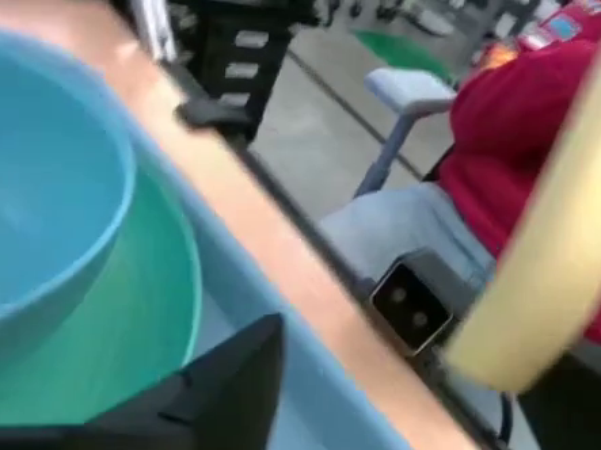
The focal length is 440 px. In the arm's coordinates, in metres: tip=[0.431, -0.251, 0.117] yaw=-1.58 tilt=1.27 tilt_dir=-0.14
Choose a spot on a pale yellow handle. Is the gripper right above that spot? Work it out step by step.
Pale yellow handle: at (578, 229)
Where the gripper would land: below the picture
Error right in the picture: about 0.006 m
Error up in the picture: about -0.020 m, ignoring height (the point only appears above the landing spot because of the viewpoint)
Picture right, in the arm's axes = (cos(yaw), sin(yaw)) = (cos(-1.58), sin(-1.58)) = (-0.009, -1.000)
Picture up, in the arm's axes = (-sin(yaw), cos(yaw)) = (1.000, -0.009)
Move = error right * picture right + error up * picture up = 0.006 * (-0.009, -1.000) + (-0.020) * (1.000, -0.009) = (-0.020, -0.006) m
Goal = tip + move = (0.431, -0.251) + (-0.020, -0.006) = (0.411, -0.257) m
Distance to move = sqrt((-0.020)^2 + (-0.006)^2) = 0.021 m
Lined up (within 0.02 m)? 0.021 >= 0.02, so no
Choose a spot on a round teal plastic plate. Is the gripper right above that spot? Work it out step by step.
Round teal plastic plate: at (122, 343)
Where the gripper would land: below the picture
Error right in the picture: about -0.071 m
Error up in the picture: about 0.040 m
Picture right, in the arm's axes = (cos(yaw), sin(yaw)) = (cos(-1.58), sin(-1.58)) = (-0.009, -1.000)
Picture up, in the arm's axes = (-sin(yaw), cos(yaw)) = (1.000, -0.009)
Move = error right * picture right + error up * picture up = -0.071 * (-0.009, -1.000) + 0.040 * (1.000, -0.009) = (0.041, 0.071) m
Goal = tip + move = (0.431, -0.251) + (0.041, 0.071) = (0.472, -0.180) m
Distance to move = sqrt(0.041^2 + 0.071^2) = 0.082 m
Lined up (within 0.02 m)? 0.082 >= 0.02, so no
